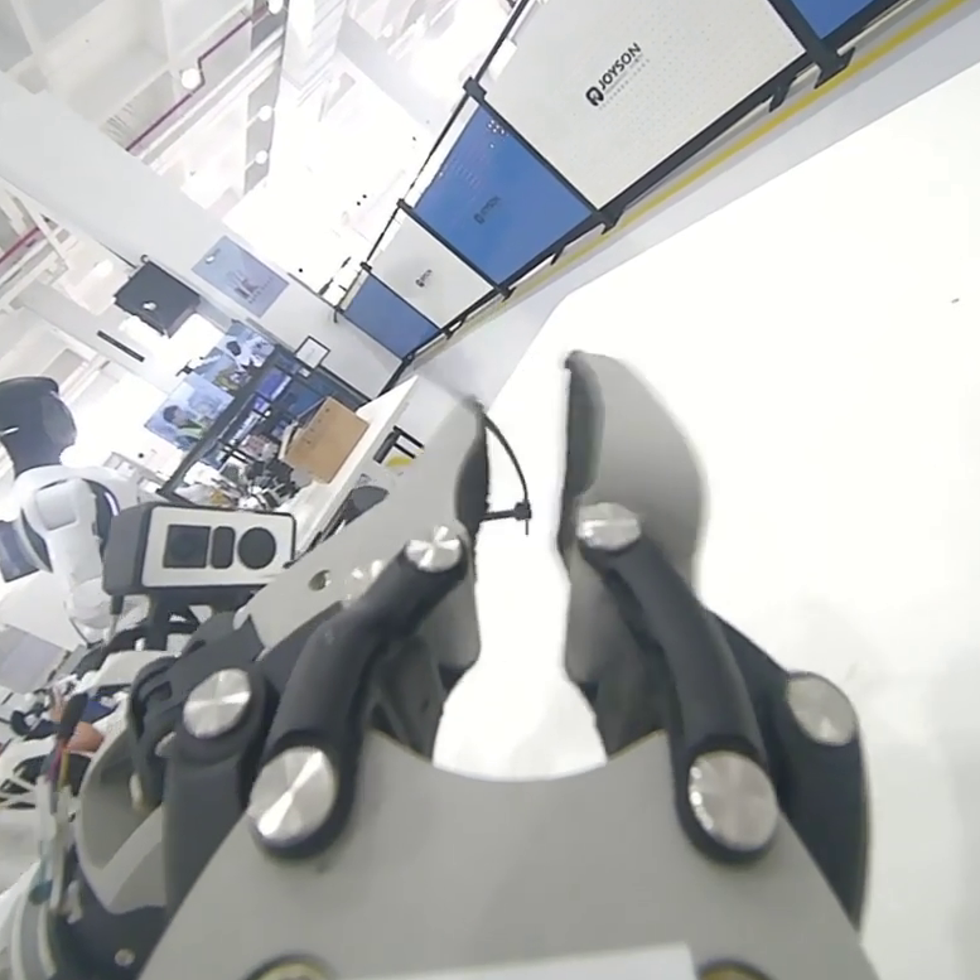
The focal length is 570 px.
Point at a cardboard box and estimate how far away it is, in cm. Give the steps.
Position in the image: (326, 440)
Endpoints: (303, 471), (345, 407)
Size in the image = √((345 − 303)² + (471 − 407)²) = 77 px
Actual size ≈ 22.8 cm
Distance from the camera = focal length × actual size ÷ size in the image = 570 × 22.8 ÷ 77 = 168.8 cm
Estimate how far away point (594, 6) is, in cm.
231.3
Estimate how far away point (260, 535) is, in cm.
24.6
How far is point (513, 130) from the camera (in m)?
2.985
